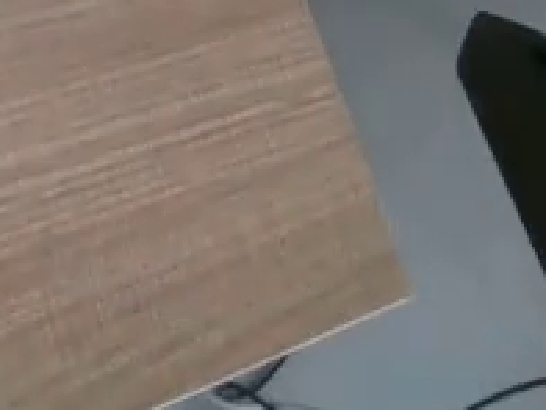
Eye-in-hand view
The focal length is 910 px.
Prompt: Estimate depth: the spot at pixel (x=544, y=6). No need to be exact.
Response: around 1.5 m

Prompt: Between the spot at pixel (x=406, y=150) and the spot at pixel (x=90, y=128), which is nearer the lens?
Response: the spot at pixel (x=90, y=128)

Prompt: Of the spot at pixel (x=234, y=73) and the spot at pixel (x=419, y=372), which lies nearer to the camera?
Response: the spot at pixel (x=234, y=73)

Prompt: Depth of the spot at pixel (x=375, y=386) from the viewer? No need to be exact.
Response: around 1.2 m

Prompt: Depth reading at the spot at pixel (x=206, y=211)? No need to be exact.
Response: around 0.3 m

Prompt: Distance from the spot at pixel (x=234, y=73) to the spot at pixel (x=419, y=372)? No need to be exact.
Response: around 1.0 m

